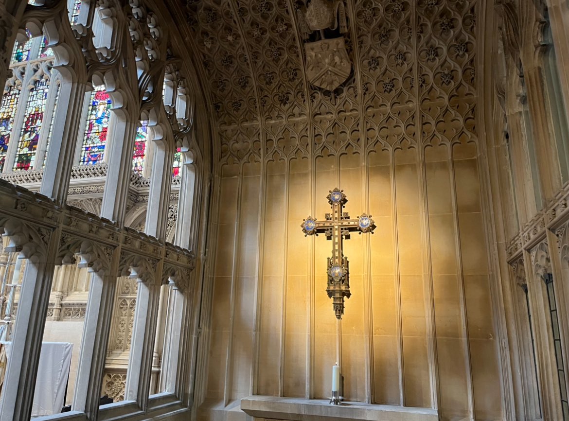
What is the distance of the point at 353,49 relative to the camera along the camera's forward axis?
6.62m

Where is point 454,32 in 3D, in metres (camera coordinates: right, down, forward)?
(2.43, -2.54, 6.18)

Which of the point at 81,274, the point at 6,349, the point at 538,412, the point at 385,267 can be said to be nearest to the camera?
the point at 538,412

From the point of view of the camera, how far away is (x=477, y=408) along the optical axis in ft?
18.0

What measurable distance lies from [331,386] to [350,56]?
4.92 metres

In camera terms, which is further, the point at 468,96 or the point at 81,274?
the point at 81,274

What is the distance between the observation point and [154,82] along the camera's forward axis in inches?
238

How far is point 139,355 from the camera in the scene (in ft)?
17.8

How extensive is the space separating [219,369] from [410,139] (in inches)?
179

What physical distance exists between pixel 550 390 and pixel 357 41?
5122 mm

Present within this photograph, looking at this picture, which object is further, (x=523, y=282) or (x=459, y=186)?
(x=459, y=186)

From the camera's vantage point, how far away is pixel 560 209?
11.3ft

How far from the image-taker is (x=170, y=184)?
6297mm

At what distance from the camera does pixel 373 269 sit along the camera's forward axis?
6.30 m

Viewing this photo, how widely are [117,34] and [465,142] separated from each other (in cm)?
503

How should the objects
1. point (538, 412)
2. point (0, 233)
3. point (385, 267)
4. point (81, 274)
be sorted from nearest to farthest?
point (0, 233), point (538, 412), point (385, 267), point (81, 274)

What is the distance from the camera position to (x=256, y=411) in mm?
5672

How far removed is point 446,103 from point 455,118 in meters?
0.28

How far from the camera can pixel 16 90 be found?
474 inches

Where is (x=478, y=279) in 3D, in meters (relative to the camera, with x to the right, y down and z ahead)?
(2.63, 0.93, 5.87)

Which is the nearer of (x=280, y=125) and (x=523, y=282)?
(x=523, y=282)

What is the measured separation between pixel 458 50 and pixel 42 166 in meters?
9.48

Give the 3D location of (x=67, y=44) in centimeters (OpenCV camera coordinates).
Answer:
(-229, -175, 457)
